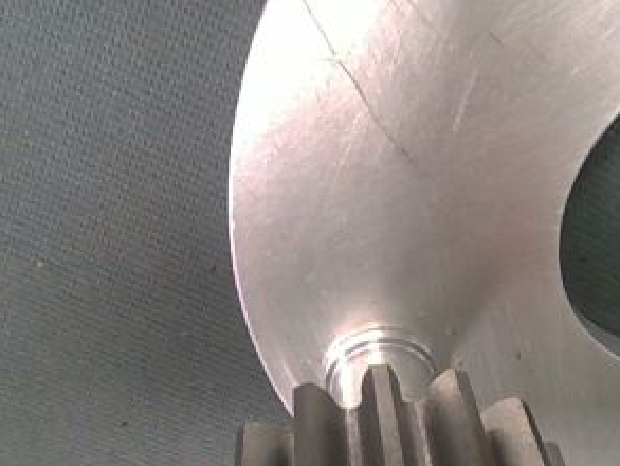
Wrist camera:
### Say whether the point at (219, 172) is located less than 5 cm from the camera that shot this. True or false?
False

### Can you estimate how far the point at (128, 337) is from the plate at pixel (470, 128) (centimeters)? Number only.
6.0

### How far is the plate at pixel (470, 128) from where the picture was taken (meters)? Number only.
0.105

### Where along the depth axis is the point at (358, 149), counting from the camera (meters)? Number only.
0.105

